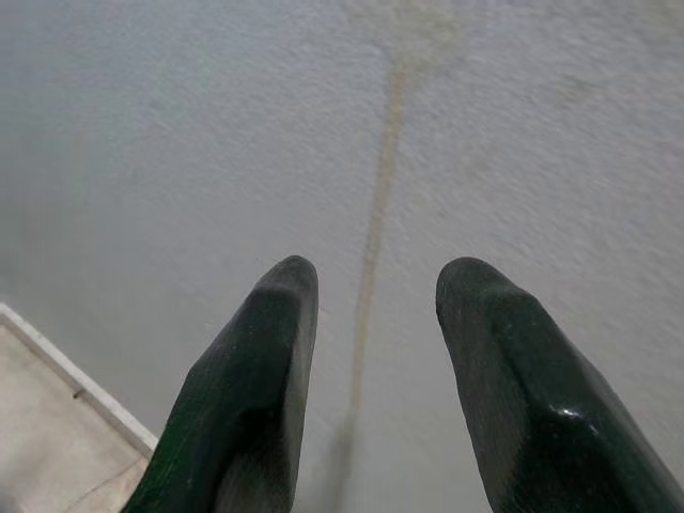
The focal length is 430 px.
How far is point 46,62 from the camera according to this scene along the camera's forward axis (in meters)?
0.326

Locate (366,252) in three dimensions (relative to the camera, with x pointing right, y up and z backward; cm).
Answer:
(1.3, -0.1, -23.6)

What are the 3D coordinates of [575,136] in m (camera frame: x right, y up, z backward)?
(0.081, 0.040, -0.151)

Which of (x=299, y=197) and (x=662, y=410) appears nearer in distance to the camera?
(x=662, y=410)

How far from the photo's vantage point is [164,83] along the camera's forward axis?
0.849 ft

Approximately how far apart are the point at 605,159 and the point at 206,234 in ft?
0.841

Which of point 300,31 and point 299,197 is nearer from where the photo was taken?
point 300,31

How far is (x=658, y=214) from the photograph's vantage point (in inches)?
5.85

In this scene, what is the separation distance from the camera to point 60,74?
0.323m

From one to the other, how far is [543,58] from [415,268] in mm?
111

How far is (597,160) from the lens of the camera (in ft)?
0.494

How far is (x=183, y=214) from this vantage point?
0.324m

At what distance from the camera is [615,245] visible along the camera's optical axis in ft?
0.530

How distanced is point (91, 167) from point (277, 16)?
26.4cm

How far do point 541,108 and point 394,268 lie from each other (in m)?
0.107

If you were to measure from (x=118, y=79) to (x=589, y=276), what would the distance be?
29.8 centimetres

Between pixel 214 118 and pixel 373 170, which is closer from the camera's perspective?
pixel 373 170

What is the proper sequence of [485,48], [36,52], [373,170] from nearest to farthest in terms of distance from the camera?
[485,48] < [373,170] < [36,52]

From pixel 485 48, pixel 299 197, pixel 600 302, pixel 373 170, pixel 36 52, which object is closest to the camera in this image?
pixel 485 48

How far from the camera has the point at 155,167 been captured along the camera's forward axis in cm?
31.3

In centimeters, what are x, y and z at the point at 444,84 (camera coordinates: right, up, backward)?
(3.9, 6.4, -16.7)

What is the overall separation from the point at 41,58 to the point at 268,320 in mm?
372

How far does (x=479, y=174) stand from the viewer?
0.178 m
